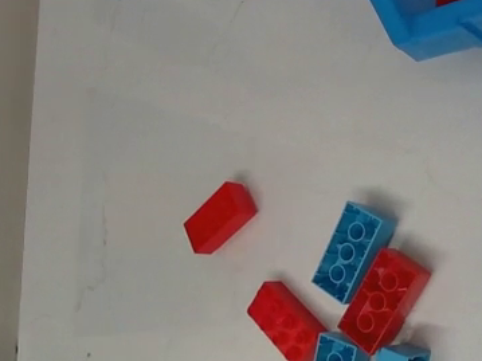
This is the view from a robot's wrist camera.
[request] From the camera's view, would pushing the red lego at (230, 207) on its left side make it slide toward the light blue lego at (364, 231)?
[reply] yes
[request] Put a dot at the midpoint of the red lego at (230, 207) and the light blue lego at (364, 231): is the light blue lego at (364, 231) to the dot's right or left?
[reply] right
